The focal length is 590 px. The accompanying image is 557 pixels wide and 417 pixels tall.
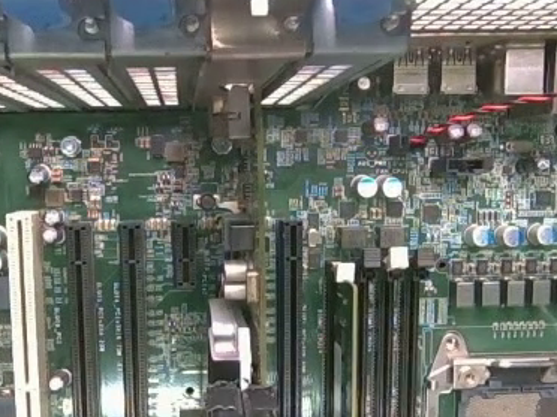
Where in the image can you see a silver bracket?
(234, 308)

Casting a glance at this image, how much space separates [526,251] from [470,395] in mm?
63

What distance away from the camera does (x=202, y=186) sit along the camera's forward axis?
0.230 metres

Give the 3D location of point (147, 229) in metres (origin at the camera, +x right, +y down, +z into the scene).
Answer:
(-0.051, 0.008, 0.227)

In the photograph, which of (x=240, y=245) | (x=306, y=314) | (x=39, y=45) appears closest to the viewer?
(x=39, y=45)

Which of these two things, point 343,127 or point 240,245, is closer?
point 240,245

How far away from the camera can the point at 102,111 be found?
22.1cm

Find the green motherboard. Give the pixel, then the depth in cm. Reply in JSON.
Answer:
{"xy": [402, 235], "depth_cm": 23.7}

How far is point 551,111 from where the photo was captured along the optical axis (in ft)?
0.719

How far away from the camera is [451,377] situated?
0.816 ft

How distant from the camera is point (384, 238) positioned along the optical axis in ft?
0.774

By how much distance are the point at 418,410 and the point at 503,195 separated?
0.094 m

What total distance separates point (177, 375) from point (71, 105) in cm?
11.3

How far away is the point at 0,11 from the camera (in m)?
0.111

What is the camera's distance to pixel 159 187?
0.227 m

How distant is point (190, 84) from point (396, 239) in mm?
112

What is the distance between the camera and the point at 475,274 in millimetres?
248

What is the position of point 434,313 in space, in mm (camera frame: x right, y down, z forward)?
(63, 43, 247)

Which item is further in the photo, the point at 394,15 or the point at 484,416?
the point at 484,416
